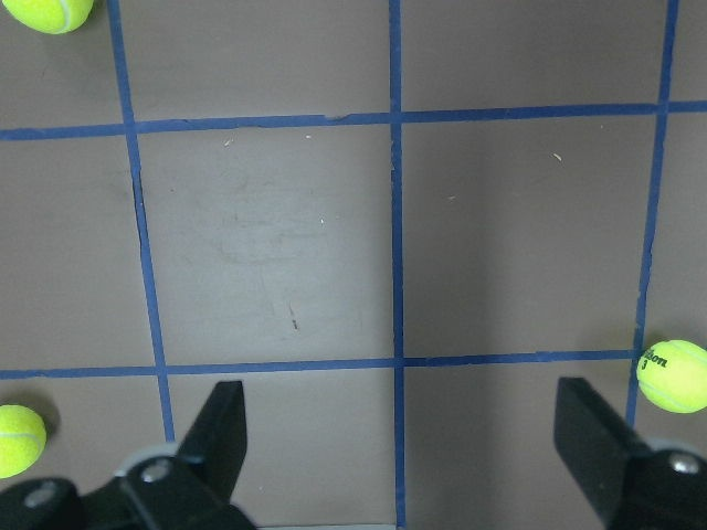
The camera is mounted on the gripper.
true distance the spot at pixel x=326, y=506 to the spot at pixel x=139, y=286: 30.5 cm
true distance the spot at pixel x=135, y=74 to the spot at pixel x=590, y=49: 40.0 cm
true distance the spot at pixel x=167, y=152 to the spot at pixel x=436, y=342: 31.3 cm
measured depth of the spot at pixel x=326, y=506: 56.0 cm
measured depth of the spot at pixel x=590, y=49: 45.1 cm
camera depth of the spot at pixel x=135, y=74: 45.3 cm
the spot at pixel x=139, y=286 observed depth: 49.9 cm
